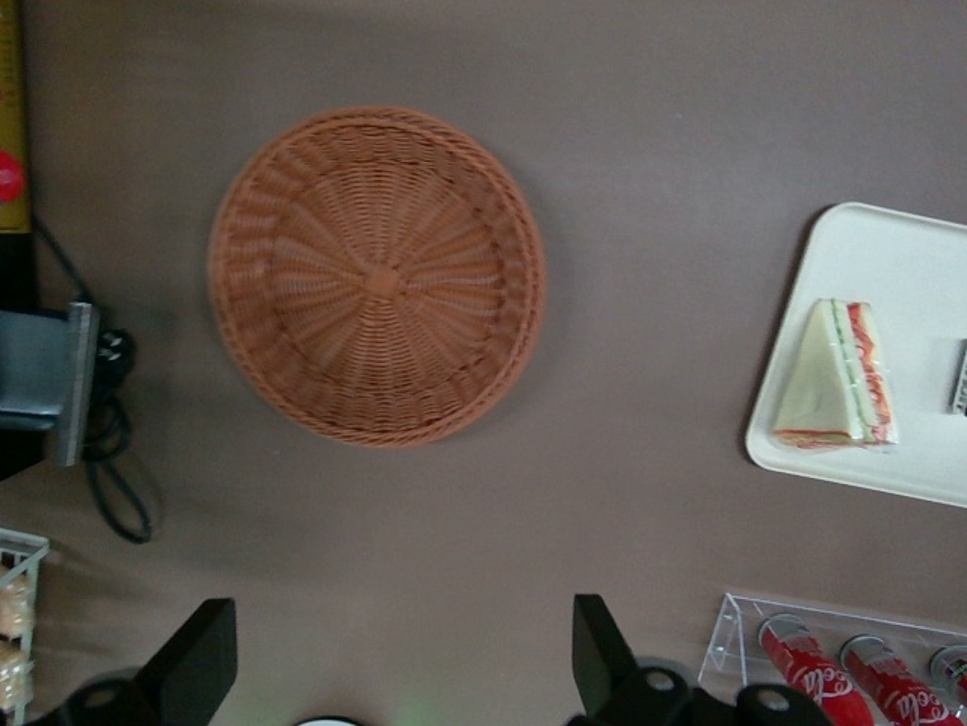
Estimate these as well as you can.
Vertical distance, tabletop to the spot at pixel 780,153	0.00 m
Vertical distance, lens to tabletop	0.56 m
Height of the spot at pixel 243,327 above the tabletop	0.04 m
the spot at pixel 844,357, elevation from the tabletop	0.04 m
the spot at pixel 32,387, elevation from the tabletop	0.06 m
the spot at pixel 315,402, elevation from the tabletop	0.04 m
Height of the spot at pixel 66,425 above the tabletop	0.07 m
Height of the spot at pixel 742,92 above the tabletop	0.00 m
